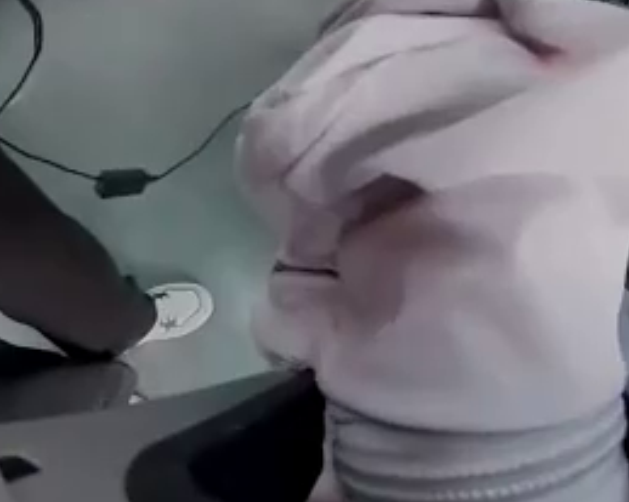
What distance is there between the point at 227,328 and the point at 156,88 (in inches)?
34.39

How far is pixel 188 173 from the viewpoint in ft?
4.13

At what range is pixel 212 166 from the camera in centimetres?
126.0

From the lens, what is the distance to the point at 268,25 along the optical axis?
1403mm

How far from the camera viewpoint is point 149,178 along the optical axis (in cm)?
124.4

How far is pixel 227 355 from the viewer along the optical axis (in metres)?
1.08

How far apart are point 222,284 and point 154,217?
0.32m

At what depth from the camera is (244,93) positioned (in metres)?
1.30

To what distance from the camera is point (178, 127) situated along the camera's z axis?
1.27 m

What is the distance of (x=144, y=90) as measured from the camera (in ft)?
4.29

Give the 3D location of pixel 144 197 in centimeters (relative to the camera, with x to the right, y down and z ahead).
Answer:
(-55.9, -16.0, 124.7)

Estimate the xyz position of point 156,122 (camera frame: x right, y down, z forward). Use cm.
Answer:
(-56.0, -41.6, 127.5)
